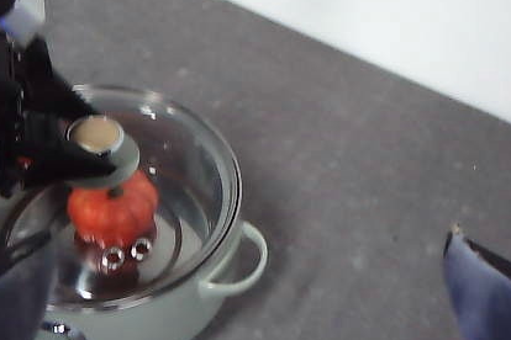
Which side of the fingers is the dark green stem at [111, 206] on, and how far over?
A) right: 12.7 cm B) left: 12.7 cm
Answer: B) left: 12.7 cm
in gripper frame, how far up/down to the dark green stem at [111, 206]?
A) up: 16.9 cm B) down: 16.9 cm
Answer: B) down: 16.9 cm
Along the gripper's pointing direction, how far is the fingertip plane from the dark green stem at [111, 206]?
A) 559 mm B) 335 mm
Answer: B) 335 mm
